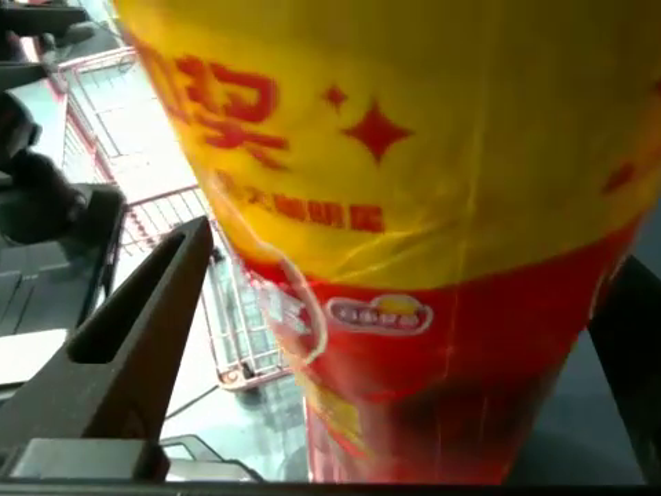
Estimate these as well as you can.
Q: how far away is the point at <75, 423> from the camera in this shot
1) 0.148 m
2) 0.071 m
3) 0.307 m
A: 2
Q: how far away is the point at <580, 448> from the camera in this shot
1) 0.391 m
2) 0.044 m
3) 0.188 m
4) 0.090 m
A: 3
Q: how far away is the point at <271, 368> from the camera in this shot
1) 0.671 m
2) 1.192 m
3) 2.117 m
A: 2
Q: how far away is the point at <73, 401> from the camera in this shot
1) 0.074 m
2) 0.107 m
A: 1
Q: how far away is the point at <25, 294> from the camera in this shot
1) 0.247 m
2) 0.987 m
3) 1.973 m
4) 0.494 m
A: 4
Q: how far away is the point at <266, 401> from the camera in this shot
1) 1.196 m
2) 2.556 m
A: 1
